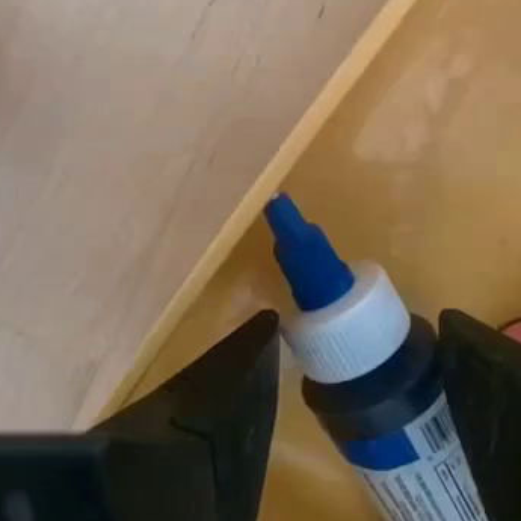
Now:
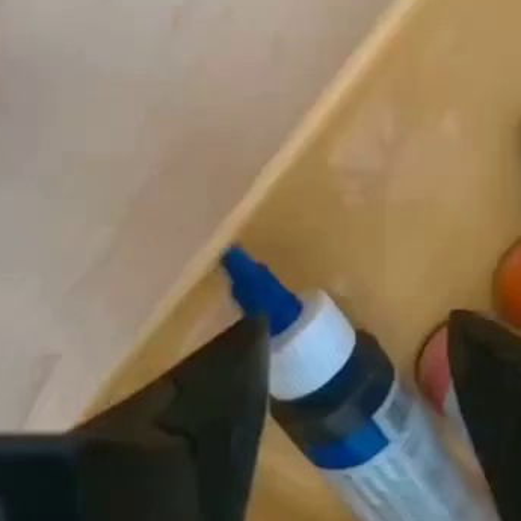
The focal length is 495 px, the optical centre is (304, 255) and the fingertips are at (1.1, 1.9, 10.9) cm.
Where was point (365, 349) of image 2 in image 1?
[418, 336]
